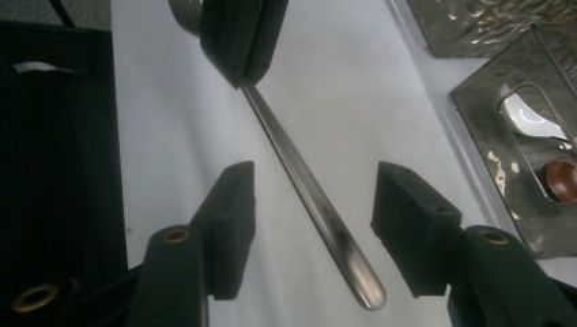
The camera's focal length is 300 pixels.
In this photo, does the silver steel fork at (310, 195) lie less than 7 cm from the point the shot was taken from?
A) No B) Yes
A
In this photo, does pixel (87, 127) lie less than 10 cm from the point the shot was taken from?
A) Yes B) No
B
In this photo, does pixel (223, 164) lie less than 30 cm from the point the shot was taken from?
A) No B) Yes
B
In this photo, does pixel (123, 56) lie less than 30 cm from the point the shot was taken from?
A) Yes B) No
A
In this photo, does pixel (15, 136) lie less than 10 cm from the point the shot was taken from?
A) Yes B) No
B
